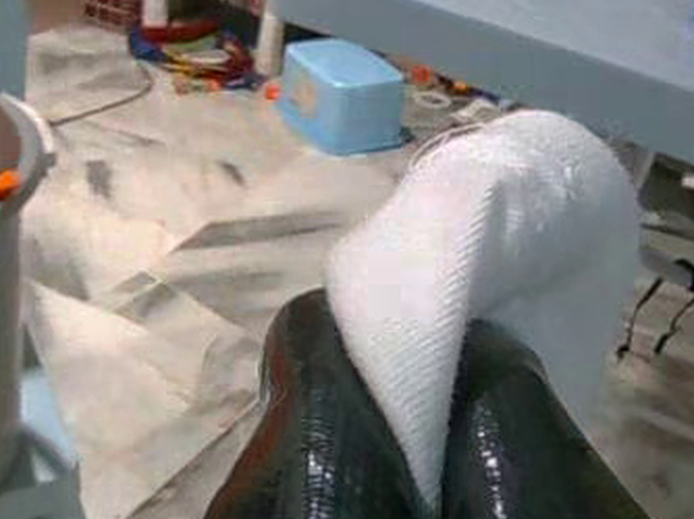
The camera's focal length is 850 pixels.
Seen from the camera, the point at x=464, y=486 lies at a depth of 0.06 metres.
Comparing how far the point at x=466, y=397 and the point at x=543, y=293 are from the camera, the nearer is the point at x=466, y=397.
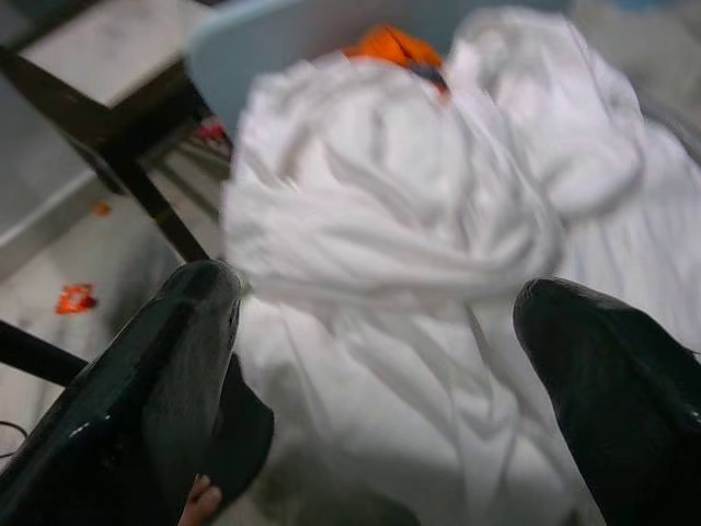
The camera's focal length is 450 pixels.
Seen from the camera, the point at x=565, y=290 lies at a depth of 0.09 metres.
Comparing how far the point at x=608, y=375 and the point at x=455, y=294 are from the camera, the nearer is the point at x=608, y=375.
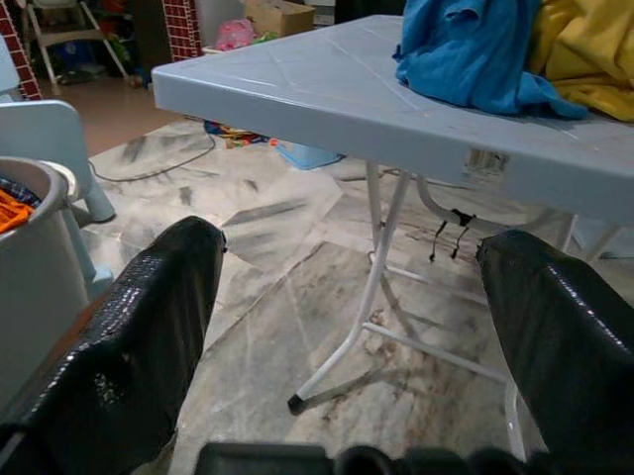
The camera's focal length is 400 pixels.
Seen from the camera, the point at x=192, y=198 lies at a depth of 1.61 metres.
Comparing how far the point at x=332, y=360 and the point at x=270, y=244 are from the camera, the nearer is the point at x=332, y=360.
